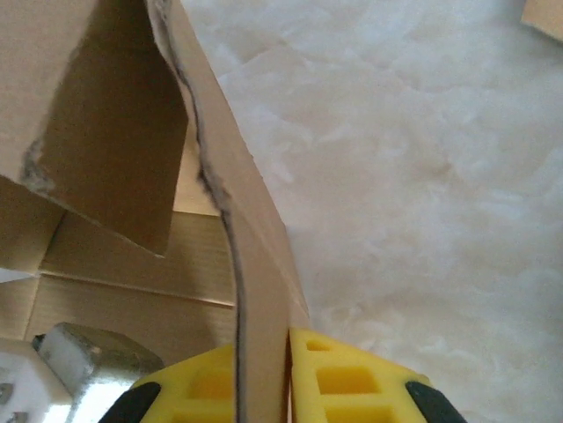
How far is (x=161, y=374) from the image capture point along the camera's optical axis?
6.7cm

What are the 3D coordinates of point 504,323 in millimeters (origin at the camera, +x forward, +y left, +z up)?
(158, -103, -50)

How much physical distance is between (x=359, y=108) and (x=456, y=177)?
0.066 meters

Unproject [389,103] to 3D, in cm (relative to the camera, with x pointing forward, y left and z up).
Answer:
(19.7, -6.1, 6.4)

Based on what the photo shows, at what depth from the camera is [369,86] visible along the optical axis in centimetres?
20.2

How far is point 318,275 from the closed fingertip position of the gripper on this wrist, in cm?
9.4

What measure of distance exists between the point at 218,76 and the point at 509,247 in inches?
7.82

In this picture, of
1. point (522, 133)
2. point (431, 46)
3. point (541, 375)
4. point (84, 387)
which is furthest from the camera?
point (431, 46)

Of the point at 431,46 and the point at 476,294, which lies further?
the point at 431,46

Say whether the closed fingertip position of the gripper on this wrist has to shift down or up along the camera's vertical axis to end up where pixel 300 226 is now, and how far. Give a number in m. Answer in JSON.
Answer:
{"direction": "up", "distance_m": 0.029}

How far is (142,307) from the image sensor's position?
0.636 feet

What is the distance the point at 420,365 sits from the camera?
163mm

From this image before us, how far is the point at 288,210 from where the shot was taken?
198mm

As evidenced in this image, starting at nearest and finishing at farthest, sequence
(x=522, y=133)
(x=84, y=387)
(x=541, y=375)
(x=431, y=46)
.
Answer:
(x=84, y=387)
(x=541, y=375)
(x=522, y=133)
(x=431, y=46)

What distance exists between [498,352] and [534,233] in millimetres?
59

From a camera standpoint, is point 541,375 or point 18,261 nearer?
point 541,375

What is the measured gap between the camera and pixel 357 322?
17.5 centimetres

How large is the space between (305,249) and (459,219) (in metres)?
0.080

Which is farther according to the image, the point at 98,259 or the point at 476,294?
the point at 98,259

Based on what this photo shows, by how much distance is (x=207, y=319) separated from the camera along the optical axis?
0.605ft

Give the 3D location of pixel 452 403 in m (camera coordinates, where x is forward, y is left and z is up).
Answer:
(0.156, -0.078, -0.086)

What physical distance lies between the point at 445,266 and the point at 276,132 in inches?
4.73

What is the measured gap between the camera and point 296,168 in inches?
7.96

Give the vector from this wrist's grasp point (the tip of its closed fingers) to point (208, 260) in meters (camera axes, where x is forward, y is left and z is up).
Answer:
(0.096, 0.040, 0.011)

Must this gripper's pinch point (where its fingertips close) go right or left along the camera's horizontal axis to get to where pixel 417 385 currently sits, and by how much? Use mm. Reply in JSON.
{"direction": "right", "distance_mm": 24}

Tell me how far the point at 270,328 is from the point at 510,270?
0.471 ft

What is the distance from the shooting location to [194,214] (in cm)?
19.7
